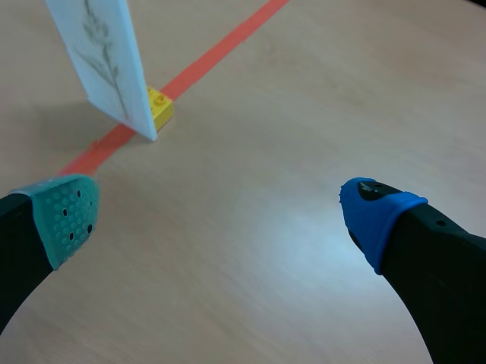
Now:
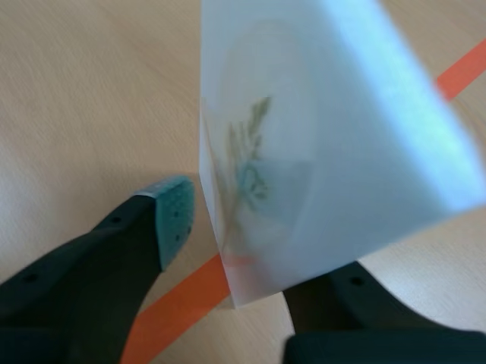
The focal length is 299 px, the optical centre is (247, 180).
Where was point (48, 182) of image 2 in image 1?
[2, 108]
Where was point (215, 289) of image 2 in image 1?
[117, 142]
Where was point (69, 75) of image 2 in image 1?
out of view
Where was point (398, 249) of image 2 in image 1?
[227, 107]
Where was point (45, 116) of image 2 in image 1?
out of view
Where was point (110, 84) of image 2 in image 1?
[30, 49]
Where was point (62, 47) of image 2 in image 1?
out of view
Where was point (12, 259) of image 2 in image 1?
out of view
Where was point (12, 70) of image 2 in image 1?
out of view
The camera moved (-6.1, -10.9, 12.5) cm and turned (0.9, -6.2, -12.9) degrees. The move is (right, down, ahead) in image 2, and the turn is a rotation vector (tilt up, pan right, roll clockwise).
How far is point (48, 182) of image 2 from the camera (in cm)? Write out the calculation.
Match in image 1: (2, 108)
Lens distortion: too large to triangulate
Estimated depth ≈ 17.0 cm
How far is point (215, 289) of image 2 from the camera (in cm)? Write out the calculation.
Match in image 1: (117, 142)
Lens distortion: small
Without the rotation = (117, 142) rotated by (-0.9, 6.2, 12.9) degrees = (164, 125)
Parallax in y = 125 - 289 = -164 px
Pixels from centre = 125 - 180 = -55 px
Depth = (focal length × move down - pixels from centre × move ahead) / parallax = (299 × (-10.9) - (-55) × 12.5) / (-164) = (-3259.1 - (-687.5)) / (-164) = -2571.6 / (-164) = 15.7 cm
